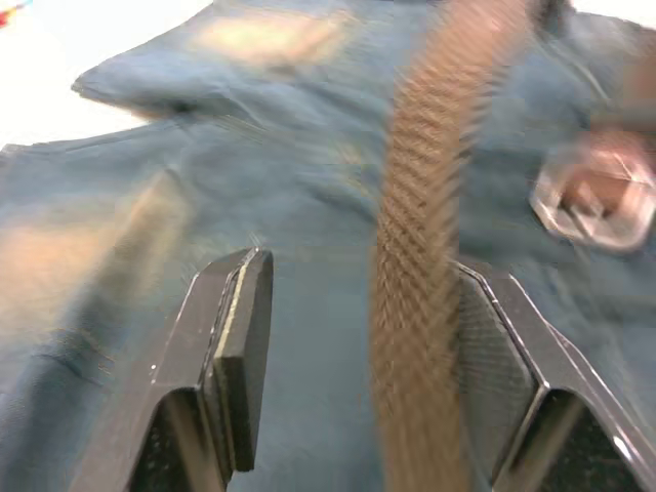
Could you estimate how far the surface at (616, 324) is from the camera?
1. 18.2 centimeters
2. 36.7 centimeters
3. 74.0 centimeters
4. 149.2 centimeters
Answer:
1.
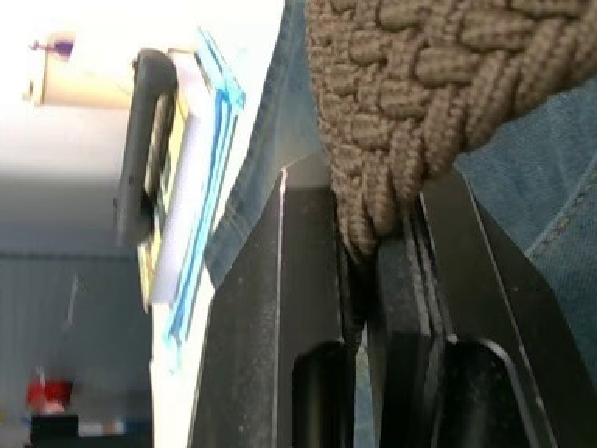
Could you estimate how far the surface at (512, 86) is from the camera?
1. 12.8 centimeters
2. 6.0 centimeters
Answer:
2.
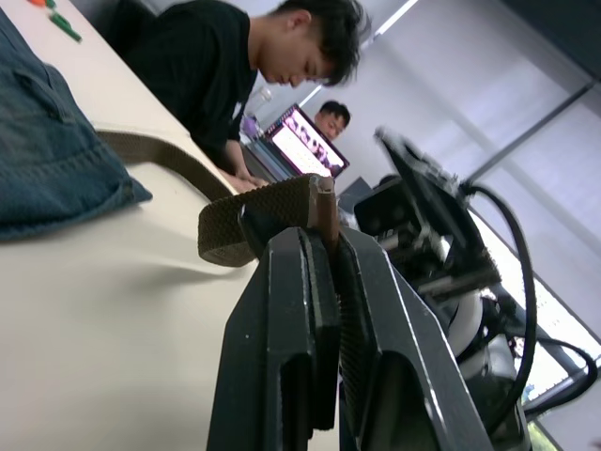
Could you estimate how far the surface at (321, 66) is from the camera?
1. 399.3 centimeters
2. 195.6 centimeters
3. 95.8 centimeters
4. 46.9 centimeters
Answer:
3.
